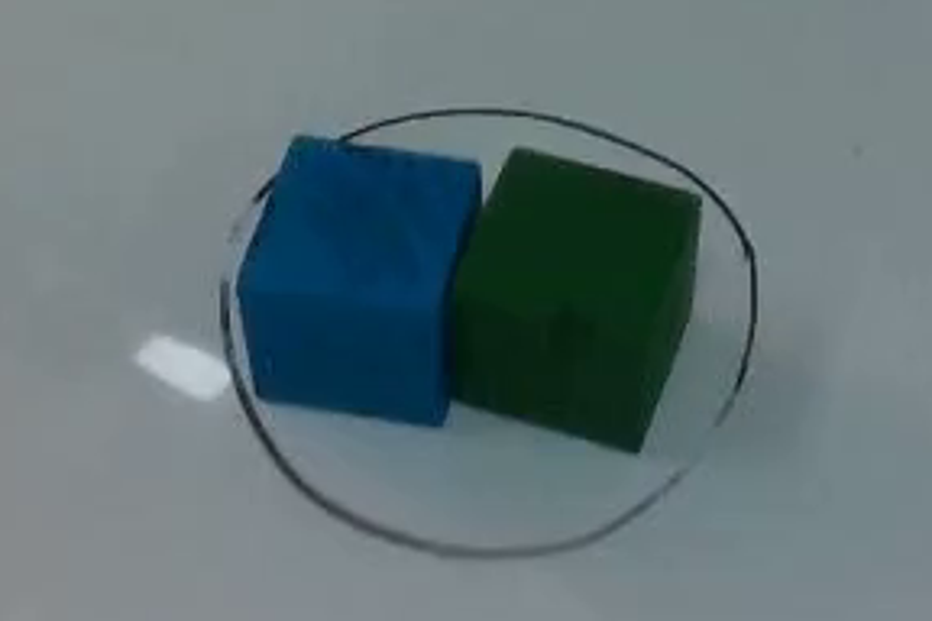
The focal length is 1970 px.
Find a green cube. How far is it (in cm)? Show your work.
Location: (580, 260)
Endpoints: (535, 421), (608, 173)
Apparent span = √((608 - 535)² + (421 - 173)²) = 259 px
Real span ≈ 6.3 cm
Depth = focal length × real span / apparent span = 1970 × 6.3 / 259 = 47.9 cm
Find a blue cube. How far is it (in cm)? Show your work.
Location: (364, 224)
Endpoints: (333, 408), (374, 146)
Apparent span = √((374 - 333)² + (408 - 146)²) = 265 px
Real span ≈ 6.5 cm
Depth = focal length × real span / apparent span = 1970 × 6.5 / 265 = 48.3 cm
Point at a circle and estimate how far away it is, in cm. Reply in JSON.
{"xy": [487, 486], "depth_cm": 47.5}
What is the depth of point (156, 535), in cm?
46.8
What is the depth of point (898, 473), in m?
0.478
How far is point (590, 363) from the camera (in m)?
0.460
